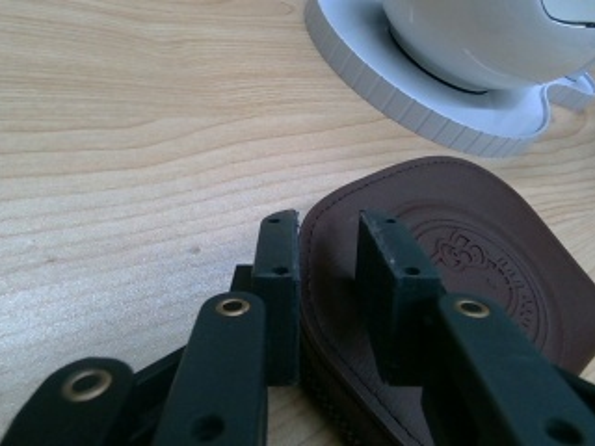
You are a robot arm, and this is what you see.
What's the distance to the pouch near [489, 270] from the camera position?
Around 0.140 m.
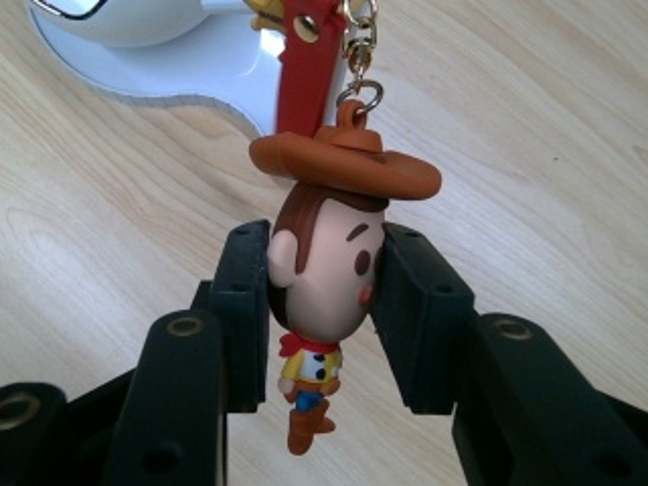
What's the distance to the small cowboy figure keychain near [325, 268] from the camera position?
Around 0.087 m.
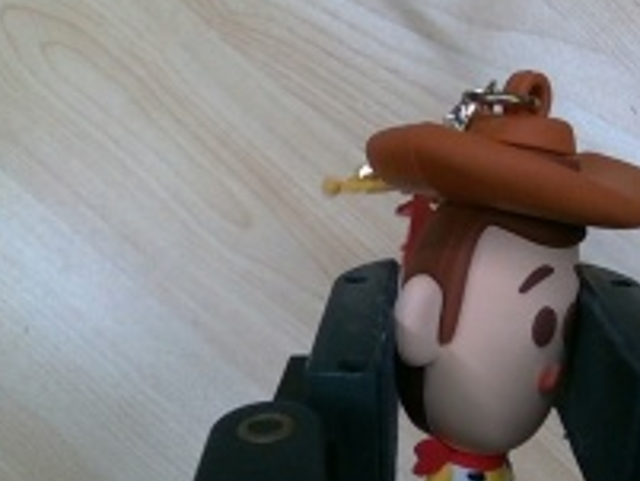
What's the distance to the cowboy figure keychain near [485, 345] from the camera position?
Around 0.083 m.
